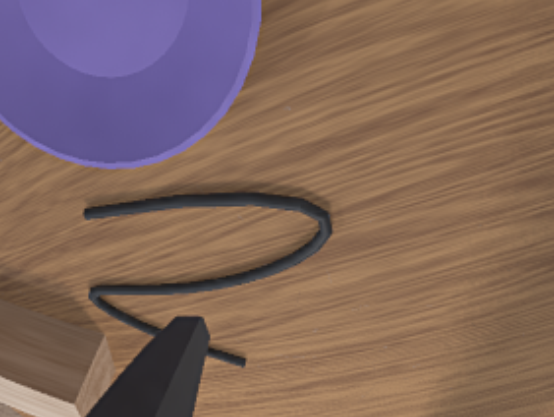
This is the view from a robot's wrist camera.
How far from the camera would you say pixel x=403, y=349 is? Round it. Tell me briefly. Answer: About 12 inches.
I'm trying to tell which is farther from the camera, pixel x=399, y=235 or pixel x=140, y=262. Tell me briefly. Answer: Pixel x=140, y=262 is more distant.
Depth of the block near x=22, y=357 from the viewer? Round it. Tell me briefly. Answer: Around 13 inches.
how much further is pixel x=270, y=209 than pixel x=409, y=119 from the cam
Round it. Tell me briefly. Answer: 2 inches farther.
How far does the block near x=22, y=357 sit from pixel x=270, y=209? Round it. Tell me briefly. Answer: Approximately 9 inches.
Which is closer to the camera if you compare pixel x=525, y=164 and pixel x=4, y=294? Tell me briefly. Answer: Pixel x=525, y=164 is closest.
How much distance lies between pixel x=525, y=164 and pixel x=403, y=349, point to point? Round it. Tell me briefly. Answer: About 6 inches apart.
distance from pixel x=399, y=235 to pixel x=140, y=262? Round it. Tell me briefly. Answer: Looks like 6 inches.
